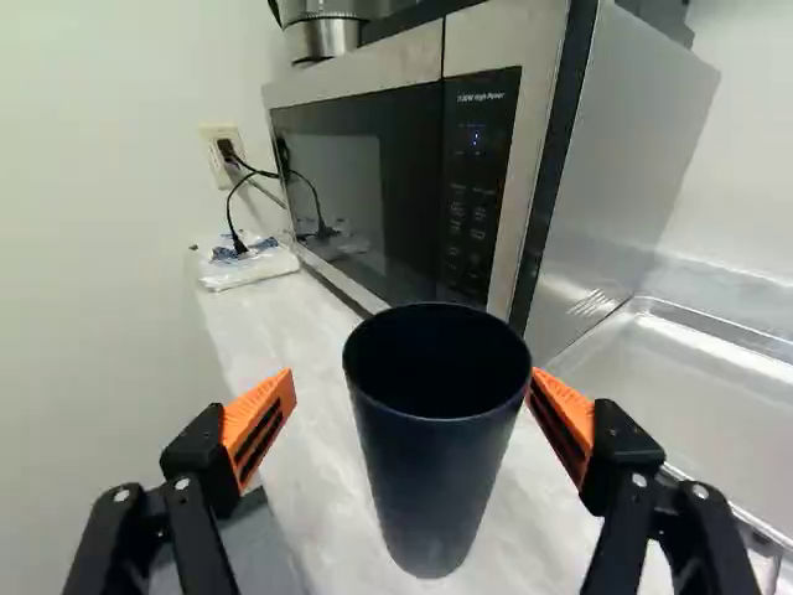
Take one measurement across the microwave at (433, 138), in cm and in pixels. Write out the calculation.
Actual size ≈ 61.5 cm
Edge pixels: (263, 86), (670, 212)
Size in the image = sqrt((670 - 263)^2 + (212 - 86)^2) = 426 px
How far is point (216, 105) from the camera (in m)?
0.577
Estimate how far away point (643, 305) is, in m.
0.466
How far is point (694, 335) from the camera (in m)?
0.415
